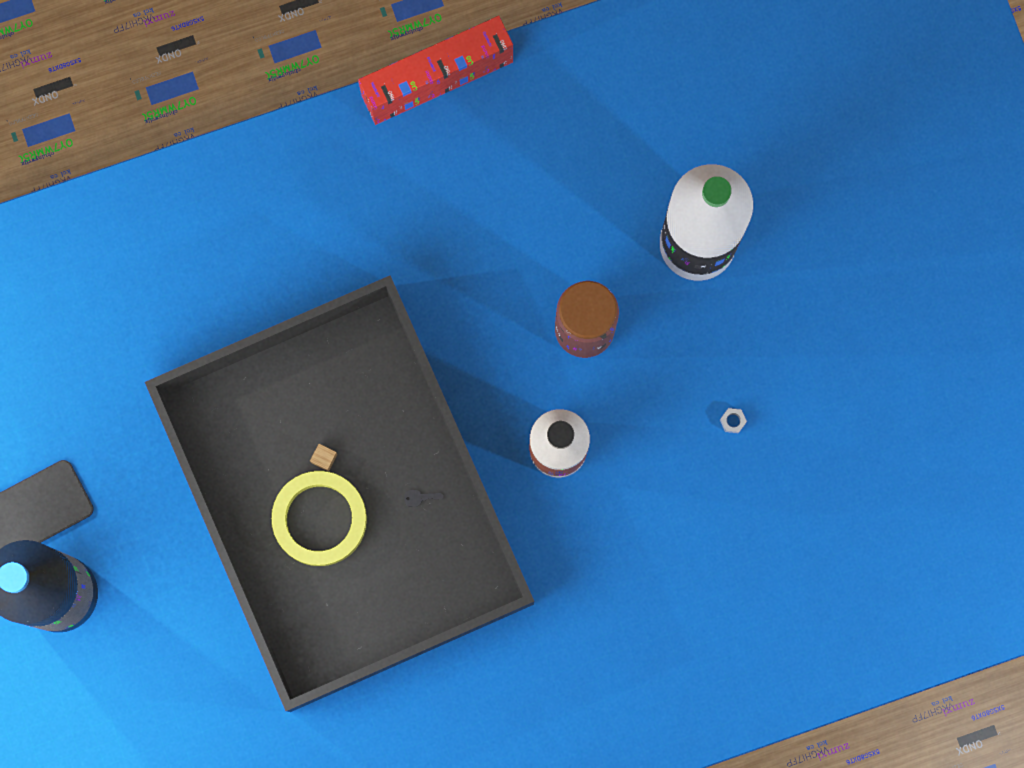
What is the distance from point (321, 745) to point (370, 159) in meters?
0.674

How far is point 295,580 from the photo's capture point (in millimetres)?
3242

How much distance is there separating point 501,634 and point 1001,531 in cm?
58.0

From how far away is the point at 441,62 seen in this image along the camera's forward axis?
323.3 centimetres

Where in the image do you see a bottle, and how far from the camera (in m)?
[45, 587], 2.982 m

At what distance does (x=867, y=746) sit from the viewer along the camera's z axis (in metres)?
4.064

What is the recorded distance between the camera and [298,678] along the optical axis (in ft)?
10.592

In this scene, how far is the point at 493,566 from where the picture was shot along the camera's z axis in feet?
10.645

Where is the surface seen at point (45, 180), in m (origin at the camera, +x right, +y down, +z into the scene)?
(-0.679, -0.296, 4.167)

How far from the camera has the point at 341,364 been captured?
10.741 feet

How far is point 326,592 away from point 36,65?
4.187ft

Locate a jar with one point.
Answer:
[586,319]

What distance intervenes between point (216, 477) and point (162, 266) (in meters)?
0.253

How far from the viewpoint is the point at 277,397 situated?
3269 millimetres

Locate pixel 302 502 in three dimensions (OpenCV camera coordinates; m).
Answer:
(-0.238, 0.135, 3.254)

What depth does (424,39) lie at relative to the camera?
4.194 meters
